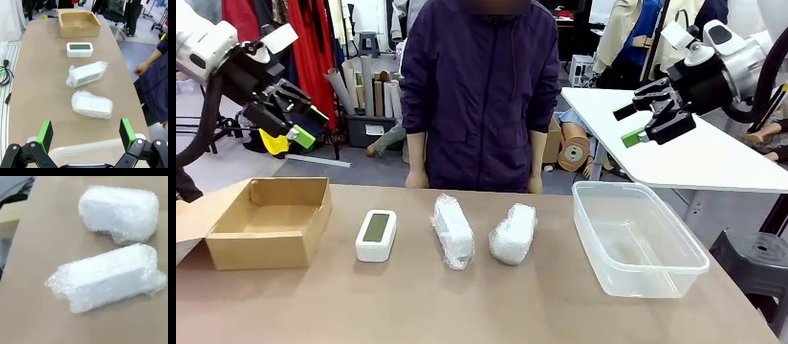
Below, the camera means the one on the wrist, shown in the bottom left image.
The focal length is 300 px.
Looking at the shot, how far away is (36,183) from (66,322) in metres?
0.417

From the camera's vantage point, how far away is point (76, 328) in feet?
1.674

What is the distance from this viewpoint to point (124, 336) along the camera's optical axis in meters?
0.478

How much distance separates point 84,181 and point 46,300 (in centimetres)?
32.9

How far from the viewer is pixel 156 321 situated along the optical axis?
0.477m

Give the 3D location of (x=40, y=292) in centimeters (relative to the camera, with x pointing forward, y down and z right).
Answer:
(57.4, 6.1, -8.4)

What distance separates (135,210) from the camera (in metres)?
0.524

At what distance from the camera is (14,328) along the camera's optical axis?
0.546 m

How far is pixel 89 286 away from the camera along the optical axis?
0.468 metres

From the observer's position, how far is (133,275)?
465 mm

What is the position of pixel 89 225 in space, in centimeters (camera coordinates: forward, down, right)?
(60.0, -6.9, 0.9)

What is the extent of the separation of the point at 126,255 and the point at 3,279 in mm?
283

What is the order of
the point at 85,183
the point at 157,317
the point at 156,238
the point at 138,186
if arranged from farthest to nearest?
the point at 85,183 > the point at 138,186 > the point at 156,238 > the point at 157,317

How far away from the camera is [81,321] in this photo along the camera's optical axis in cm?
51.5

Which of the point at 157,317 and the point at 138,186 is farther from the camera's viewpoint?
the point at 138,186

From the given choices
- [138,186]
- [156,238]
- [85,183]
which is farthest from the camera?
[85,183]

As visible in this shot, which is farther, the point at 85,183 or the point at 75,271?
the point at 85,183

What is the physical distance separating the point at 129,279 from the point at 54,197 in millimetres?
346

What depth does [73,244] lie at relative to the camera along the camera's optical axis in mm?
621

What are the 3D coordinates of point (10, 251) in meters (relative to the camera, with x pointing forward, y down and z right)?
(0.662, -0.022, -0.164)

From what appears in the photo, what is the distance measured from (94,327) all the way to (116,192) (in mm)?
253
